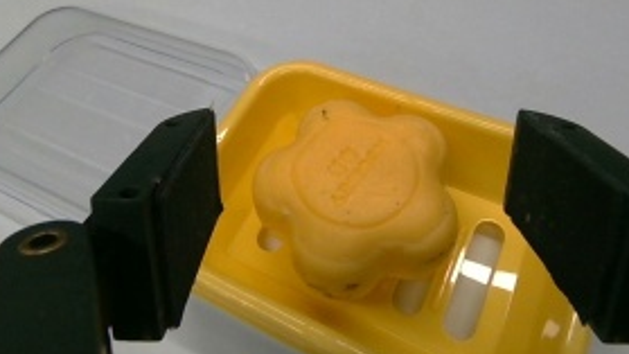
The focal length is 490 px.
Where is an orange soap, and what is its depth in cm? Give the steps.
Pixel: (357, 199)
Opposite edges: (297, 264), (431, 123)
Size in pixels = sqrt((431 - 297)^2 + (264 - 123)^2) = 195 px
Real size ≈ 6.1 cm
Distance from the camera = focal length * real size / size in pixels = 490 * 6.1 / 195 = 15.3 cm
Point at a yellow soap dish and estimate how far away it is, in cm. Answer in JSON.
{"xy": [476, 305], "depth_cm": 16.0}
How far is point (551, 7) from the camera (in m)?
0.24
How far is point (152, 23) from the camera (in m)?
0.27
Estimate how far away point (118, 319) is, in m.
0.07
